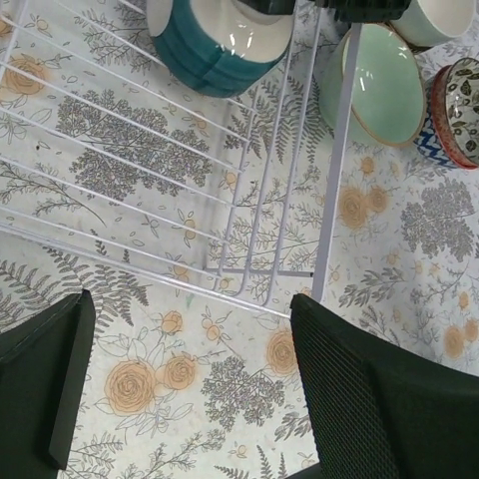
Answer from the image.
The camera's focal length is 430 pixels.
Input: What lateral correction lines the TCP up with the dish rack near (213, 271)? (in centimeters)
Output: Something like 1.7 centimetres to the right.
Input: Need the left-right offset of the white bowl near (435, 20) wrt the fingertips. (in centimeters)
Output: Maybe 23.4 centimetres to the right.
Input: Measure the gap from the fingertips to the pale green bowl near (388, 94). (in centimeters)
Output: About 39.5 centimetres from the pale green bowl near (388, 94).
